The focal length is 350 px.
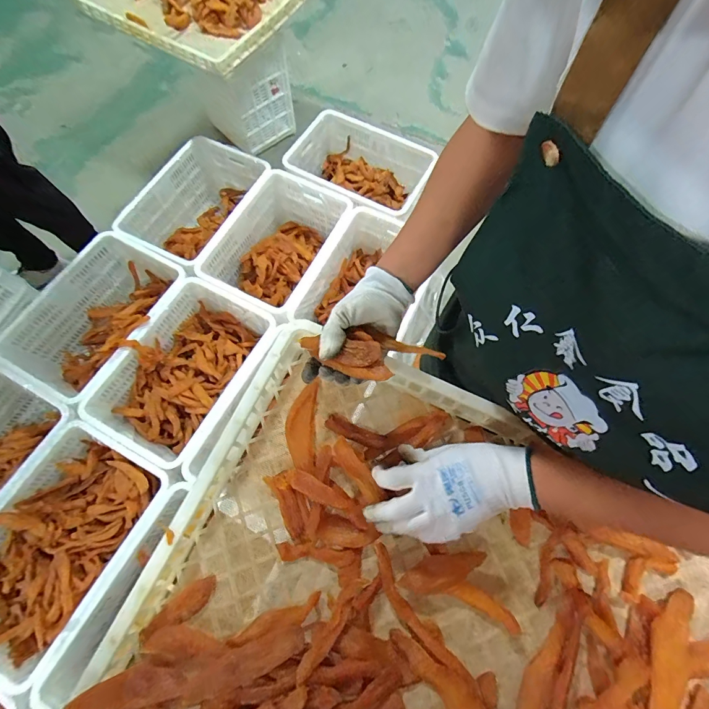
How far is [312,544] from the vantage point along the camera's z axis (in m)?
0.41

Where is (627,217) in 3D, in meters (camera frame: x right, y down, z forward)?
(0.147, -0.074, 0.190)

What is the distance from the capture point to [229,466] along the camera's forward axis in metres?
0.43

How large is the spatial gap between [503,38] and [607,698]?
59.3 cm

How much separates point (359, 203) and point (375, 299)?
3.351 ft

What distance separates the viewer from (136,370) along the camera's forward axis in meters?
1.13

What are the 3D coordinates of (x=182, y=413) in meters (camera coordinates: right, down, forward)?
(-0.561, 0.193, 1.156)

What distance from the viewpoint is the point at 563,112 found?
0.19 m

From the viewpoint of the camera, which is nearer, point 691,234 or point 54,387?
point 691,234

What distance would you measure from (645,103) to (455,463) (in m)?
0.31

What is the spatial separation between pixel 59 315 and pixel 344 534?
55.68 inches

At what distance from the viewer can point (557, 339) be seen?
0.27 m

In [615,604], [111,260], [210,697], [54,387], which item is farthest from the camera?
[111,260]

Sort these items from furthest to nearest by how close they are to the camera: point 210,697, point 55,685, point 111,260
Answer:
1. point 111,260
2. point 55,685
3. point 210,697

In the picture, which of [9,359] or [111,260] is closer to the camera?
[9,359]

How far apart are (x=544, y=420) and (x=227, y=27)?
1.63 metres

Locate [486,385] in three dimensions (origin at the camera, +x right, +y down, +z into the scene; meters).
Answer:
(0.176, 0.041, 0.470)

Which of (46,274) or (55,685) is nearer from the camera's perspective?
(55,685)

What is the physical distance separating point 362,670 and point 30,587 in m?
1.06

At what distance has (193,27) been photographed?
4.104 ft

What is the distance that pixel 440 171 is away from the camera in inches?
15.40

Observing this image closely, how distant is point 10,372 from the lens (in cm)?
109.3

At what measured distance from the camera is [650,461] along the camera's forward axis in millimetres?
246
